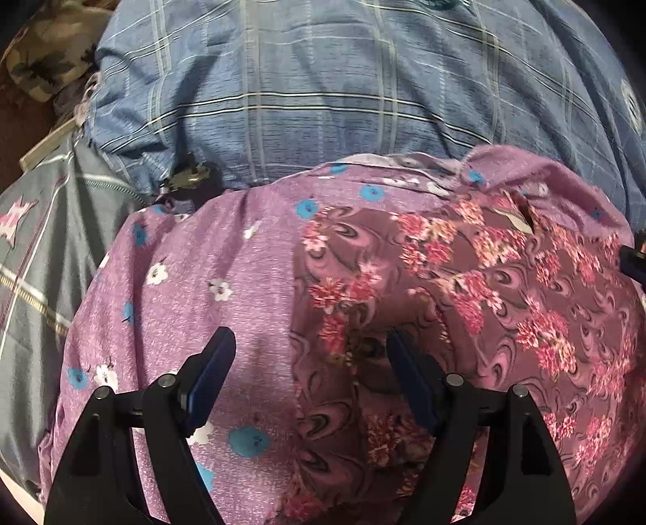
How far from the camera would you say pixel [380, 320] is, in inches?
About 5.3 in from the camera.
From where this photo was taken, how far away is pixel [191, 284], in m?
Somewhere near 0.175 m.
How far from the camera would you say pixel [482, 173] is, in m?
The camera is 0.205 m from pixel [482, 173].
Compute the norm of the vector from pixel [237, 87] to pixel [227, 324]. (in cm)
My estimate is 24.5 cm.
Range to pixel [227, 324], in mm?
Maybe 150 mm.
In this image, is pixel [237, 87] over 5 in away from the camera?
Yep.
